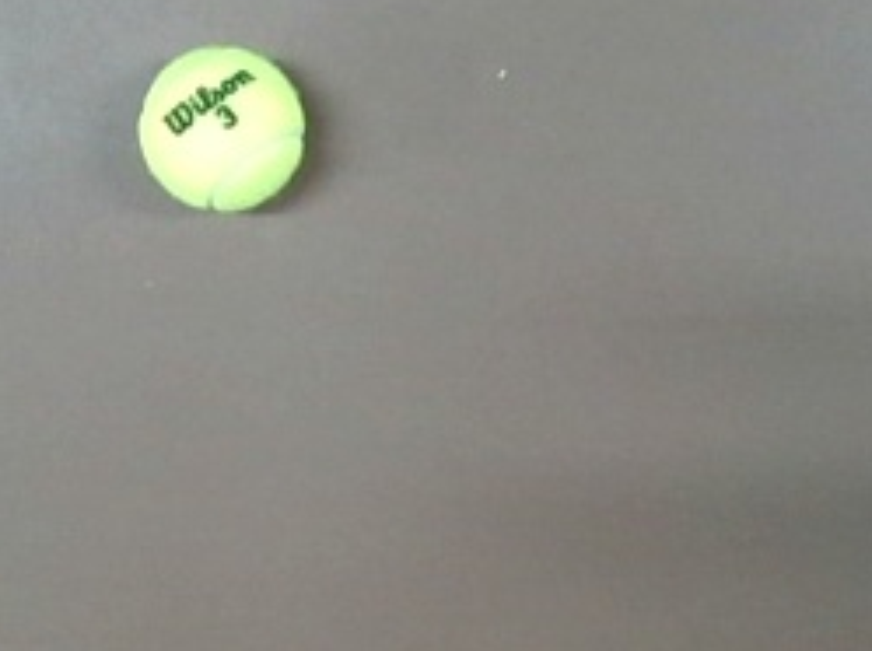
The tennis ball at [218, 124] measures 7 cm across.
